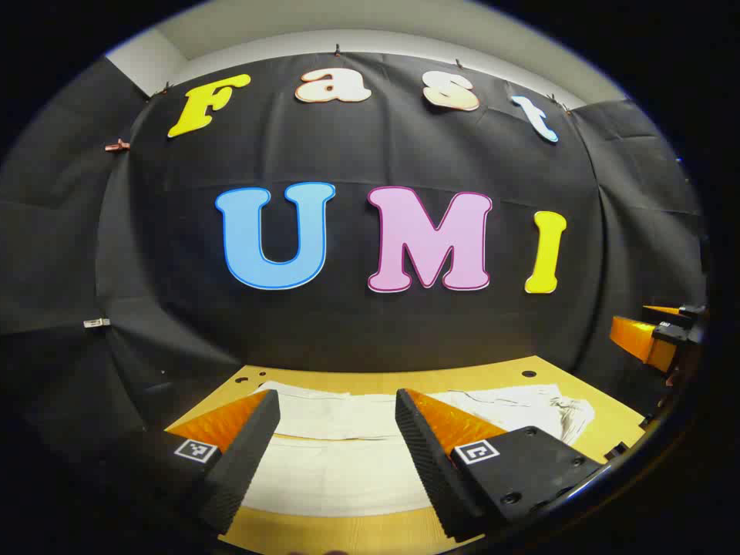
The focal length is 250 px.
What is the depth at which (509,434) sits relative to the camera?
7.4 centimetres

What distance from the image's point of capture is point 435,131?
0.566 meters

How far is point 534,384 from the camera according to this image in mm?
585

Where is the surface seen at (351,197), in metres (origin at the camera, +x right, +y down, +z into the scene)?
(-0.043, -0.228, 0.589)

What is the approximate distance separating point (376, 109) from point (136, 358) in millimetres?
1178

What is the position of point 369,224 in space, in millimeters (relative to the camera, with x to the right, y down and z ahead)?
(1, -149, 602)

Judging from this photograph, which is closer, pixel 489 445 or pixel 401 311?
pixel 489 445

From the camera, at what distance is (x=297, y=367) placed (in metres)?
0.731

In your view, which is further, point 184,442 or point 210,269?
point 210,269

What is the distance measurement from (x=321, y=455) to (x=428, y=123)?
0.936 m

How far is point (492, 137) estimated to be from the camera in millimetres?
567

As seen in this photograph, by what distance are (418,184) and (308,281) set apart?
0.406 metres

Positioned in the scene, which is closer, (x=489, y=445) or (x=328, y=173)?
(x=489, y=445)

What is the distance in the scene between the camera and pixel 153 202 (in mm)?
527

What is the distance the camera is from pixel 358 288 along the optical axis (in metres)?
0.636

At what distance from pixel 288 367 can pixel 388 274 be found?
0.475 metres

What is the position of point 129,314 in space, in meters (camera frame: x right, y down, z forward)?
(-0.776, 0.134, 0.509)

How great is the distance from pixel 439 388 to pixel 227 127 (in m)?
1.103

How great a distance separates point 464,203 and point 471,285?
0.828 feet

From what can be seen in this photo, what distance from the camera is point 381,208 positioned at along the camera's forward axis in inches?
23.29

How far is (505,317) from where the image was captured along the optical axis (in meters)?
0.687
